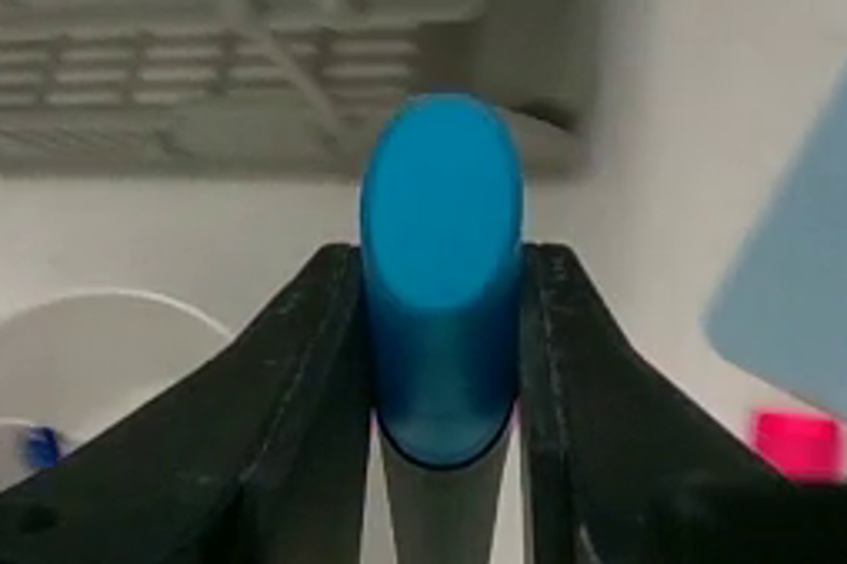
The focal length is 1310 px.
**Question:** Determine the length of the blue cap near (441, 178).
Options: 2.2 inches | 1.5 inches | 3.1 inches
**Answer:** 1.5 inches

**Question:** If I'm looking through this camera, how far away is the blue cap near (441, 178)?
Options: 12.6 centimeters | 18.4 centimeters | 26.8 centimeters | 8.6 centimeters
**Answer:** 12.6 centimeters

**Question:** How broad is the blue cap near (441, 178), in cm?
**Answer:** 1.4 centimeters

